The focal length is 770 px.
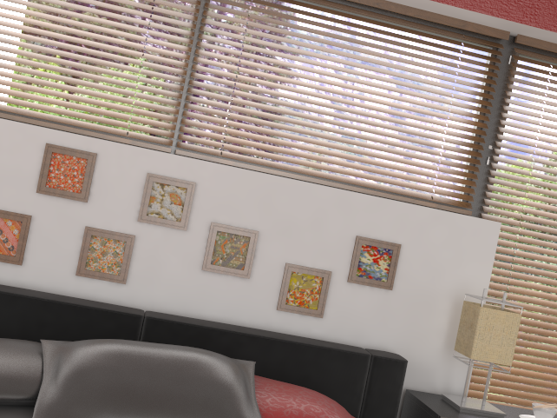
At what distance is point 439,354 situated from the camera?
3.34 m

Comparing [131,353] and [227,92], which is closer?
[131,353]

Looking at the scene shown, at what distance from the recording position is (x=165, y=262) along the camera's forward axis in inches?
124

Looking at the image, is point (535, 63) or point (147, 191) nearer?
point (147, 191)

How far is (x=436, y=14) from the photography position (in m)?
3.56

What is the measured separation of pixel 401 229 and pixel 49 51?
5.55ft

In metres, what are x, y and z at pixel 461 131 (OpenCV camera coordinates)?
(0.88, -0.37, 3.69)

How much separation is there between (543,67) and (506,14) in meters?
0.44

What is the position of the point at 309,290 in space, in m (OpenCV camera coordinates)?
(0.13, 0.34, 3.24)

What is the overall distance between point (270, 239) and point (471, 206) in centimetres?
105

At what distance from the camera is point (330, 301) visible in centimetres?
325

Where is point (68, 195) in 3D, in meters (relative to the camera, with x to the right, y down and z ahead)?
(-0.83, -0.05, 3.06)

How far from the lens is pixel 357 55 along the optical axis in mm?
3545

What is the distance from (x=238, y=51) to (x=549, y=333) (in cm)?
200

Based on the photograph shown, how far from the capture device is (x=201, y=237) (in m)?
3.16

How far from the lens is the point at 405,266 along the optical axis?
10.8 ft

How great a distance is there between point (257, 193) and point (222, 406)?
3.45ft

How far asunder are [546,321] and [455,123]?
1045 mm

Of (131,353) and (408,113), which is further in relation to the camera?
(408,113)

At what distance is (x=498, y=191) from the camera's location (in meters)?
3.64

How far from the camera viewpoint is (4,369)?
2366 mm

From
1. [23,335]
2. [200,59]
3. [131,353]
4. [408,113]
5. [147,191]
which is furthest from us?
[408,113]

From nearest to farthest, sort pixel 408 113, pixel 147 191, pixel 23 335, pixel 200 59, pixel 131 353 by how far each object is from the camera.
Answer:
1. pixel 131 353
2. pixel 23 335
3. pixel 147 191
4. pixel 200 59
5. pixel 408 113
